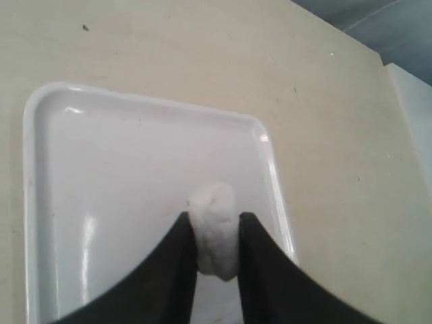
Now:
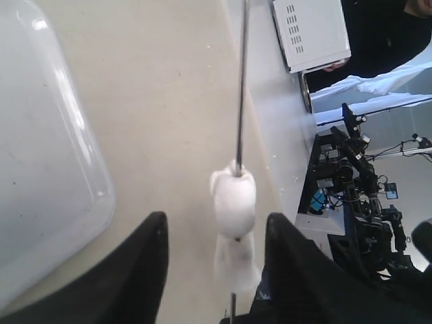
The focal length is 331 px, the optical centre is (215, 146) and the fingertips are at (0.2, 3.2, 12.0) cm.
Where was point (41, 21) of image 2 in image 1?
[265, 137]
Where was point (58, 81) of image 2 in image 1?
[270, 175]
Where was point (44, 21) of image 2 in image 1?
[267, 137]
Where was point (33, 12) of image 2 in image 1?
[261, 131]
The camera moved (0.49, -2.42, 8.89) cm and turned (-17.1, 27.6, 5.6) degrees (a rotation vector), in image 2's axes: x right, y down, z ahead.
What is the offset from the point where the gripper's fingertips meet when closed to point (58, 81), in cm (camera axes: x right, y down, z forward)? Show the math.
In image 1: (270, 175)
Lens distortion: small
Corrected for the turn = (270, 175) rotated by (17.1, -27.6, -5.6) degrees = (102, 75)
Parallax in x = 102 − 58 = 44 px
Pixels from centre = 102 − 215 = -113 px
Depth = (focal length × move right − pixels from centre × move ahead) / parallax = (331 × 0.49 − (-113) × 8.89) / 44 = (162.19 − (-1004.57)) / 44 = 1166.76 / 44 = 26.5 cm
Right of the camera ≈ -12.3 cm
Down from the camera ≈ -5.2 cm
Offset = (right, down, depth) − fingertips = (-12.3, -5.2, 26.5) − (0.2, 3.2, 12.0) = (-12.5, -8.4, 14.5) cm
Between the fingers? no
